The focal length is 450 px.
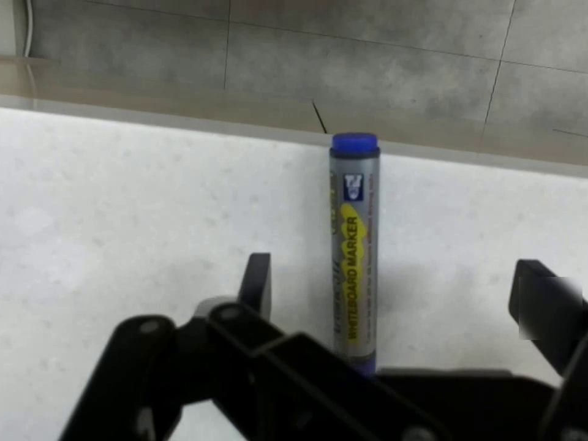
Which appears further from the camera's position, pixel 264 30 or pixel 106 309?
pixel 264 30

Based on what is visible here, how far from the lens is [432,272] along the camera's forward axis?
0.190 m

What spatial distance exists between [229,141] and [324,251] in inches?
2.34

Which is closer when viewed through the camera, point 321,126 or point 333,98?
point 321,126

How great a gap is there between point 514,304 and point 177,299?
0.441 feet

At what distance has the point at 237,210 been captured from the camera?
0.183 metres

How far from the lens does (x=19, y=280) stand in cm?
19.4

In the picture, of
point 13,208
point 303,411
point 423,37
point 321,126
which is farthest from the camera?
point 423,37

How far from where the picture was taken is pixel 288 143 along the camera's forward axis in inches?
6.91

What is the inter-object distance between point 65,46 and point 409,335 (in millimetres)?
1068

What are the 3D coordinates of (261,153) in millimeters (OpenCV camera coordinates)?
(-12, -26, 176)

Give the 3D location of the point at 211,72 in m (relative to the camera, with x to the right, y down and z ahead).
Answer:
(-0.184, -0.332, 1.016)

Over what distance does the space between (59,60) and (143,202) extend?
1.008 meters

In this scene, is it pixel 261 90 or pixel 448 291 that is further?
pixel 261 90

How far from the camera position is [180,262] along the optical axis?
19.1 centimetres

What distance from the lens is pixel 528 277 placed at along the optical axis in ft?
0.479

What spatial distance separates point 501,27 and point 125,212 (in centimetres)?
103.8

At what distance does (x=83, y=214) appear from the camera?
0.607 feet

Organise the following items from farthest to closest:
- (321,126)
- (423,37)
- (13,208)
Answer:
(423,37) → (321,126) → (13,208)

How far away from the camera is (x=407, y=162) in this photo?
0.578ft

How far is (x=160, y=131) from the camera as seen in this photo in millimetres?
174

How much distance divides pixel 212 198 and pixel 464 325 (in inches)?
4.86

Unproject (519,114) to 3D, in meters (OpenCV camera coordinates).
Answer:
(0.528, -0.248, 1.036)
